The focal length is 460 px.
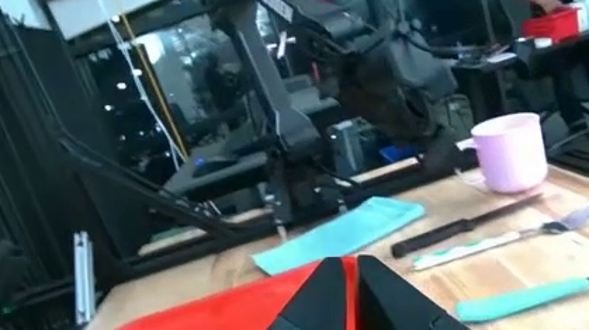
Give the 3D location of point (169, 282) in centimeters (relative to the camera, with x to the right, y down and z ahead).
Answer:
(-19.6, 18.6, 71.0)

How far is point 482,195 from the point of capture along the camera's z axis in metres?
0.63

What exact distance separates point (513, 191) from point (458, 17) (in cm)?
305.2

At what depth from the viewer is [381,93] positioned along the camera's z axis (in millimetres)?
548

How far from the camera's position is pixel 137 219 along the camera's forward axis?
88.0cm

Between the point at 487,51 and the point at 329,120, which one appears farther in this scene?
the point at 487,51

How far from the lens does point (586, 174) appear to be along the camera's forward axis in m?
0.59

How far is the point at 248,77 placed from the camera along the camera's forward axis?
2.413ft

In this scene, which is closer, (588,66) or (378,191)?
(378,191)

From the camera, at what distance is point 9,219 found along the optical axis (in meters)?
2.32

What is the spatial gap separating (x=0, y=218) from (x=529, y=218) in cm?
251.1

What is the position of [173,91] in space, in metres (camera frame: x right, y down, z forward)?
(-0.862, -0.518, 3.324)

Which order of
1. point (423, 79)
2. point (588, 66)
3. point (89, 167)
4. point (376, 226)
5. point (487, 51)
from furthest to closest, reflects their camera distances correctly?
1. point (588, 66)
2. point (487, 51)
3. point (89, 167)
4. point (376, 226)
5. point (423, 79)

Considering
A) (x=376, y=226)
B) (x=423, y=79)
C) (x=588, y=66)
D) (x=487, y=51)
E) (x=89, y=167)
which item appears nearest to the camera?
(x=423, y=79)

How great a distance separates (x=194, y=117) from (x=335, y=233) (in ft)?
9.38

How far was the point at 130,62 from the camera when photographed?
320.5 cm

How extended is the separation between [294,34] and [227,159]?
657 millimetres

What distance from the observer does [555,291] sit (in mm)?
382

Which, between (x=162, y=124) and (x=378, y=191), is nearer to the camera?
(x=378, y=191)

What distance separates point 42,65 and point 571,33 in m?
2.51

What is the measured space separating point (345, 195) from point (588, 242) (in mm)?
379

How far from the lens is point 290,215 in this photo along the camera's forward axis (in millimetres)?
746

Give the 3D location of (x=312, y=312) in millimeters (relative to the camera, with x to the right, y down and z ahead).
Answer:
(3, 24, 73)
